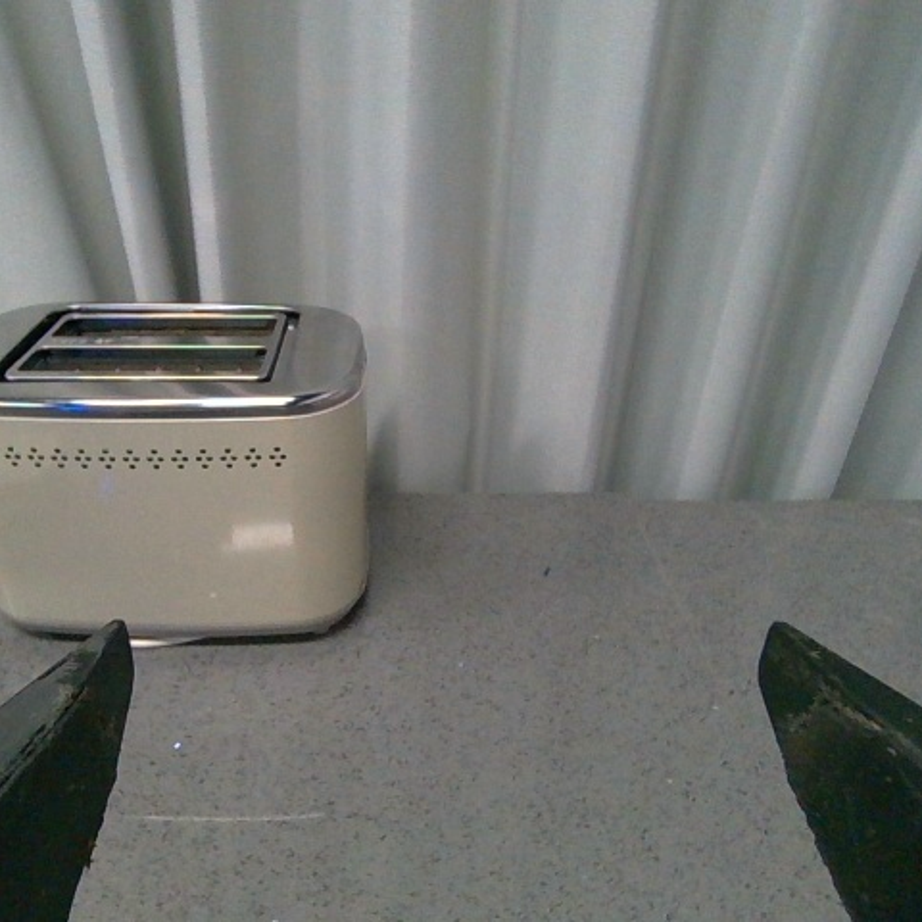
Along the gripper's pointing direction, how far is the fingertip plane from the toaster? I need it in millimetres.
287
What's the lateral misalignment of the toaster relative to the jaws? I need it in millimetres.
left: 122
